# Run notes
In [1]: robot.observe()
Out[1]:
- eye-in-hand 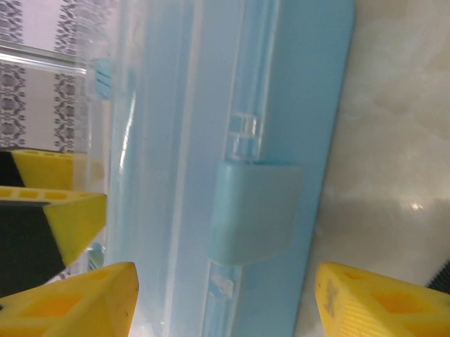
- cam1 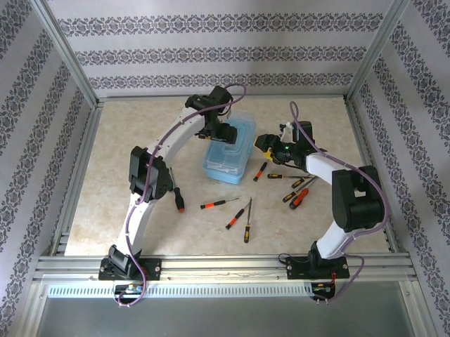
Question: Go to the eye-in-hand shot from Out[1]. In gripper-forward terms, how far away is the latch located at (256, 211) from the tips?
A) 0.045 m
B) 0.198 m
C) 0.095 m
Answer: A) 0.045 m

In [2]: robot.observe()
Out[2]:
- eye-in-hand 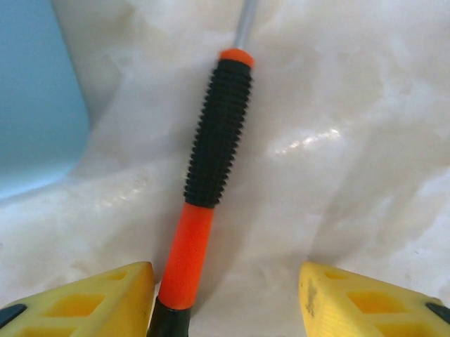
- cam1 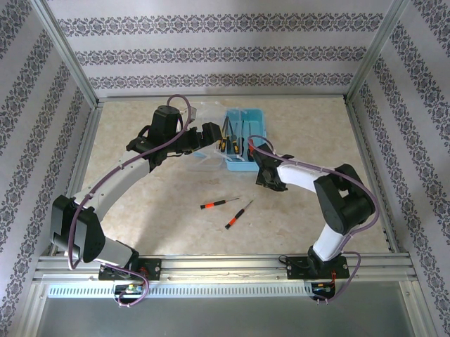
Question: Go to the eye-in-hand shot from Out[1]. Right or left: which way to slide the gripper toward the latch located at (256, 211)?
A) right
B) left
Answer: A) right

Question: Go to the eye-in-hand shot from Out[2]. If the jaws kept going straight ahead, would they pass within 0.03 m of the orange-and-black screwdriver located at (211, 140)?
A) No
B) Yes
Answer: A) No

